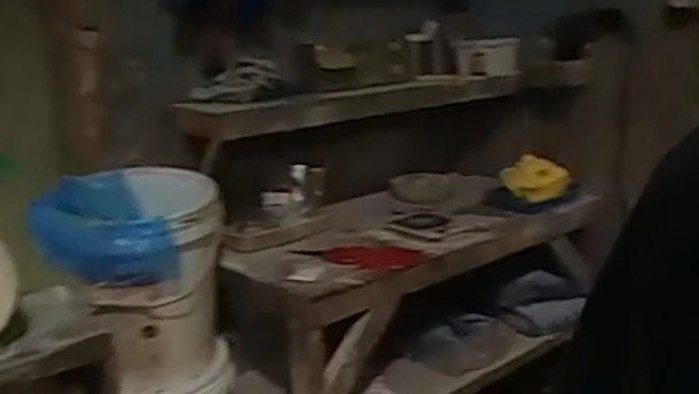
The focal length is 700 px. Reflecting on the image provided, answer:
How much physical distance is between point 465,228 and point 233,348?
0.62 metres

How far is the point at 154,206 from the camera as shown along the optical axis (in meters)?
1.51

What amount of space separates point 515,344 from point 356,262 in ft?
2.08

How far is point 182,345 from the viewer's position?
1.37m

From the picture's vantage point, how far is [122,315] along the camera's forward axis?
1277 mm

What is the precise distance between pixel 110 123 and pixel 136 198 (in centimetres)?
18.2

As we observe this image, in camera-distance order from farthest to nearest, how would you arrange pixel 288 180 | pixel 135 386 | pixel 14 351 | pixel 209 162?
pixel 288 180 → pixel 209 162 → pixel 135 386 → pixel 14 351

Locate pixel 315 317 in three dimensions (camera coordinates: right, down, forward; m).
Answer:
(-0.064, 0.230, 1.329)

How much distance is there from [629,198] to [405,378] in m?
0.84

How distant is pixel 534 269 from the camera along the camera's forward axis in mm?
1858

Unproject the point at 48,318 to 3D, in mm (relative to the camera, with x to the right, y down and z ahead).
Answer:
(-502, 204, 1165)

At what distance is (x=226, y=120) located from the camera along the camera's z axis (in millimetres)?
1510

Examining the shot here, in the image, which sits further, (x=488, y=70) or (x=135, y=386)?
(x=488, y=70)

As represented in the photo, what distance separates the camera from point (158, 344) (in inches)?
52.46

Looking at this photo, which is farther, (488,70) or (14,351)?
(488,70)

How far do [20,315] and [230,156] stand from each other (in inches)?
21.86

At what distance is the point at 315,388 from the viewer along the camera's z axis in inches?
55.66

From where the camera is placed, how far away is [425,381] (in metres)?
1.67

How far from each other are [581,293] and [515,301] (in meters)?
0.25

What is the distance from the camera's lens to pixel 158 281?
4.244ft

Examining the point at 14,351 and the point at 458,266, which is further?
the point at 458,266

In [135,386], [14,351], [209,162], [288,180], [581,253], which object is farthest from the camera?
[581,253]

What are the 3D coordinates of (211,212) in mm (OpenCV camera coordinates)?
(-268, 30, 1353)
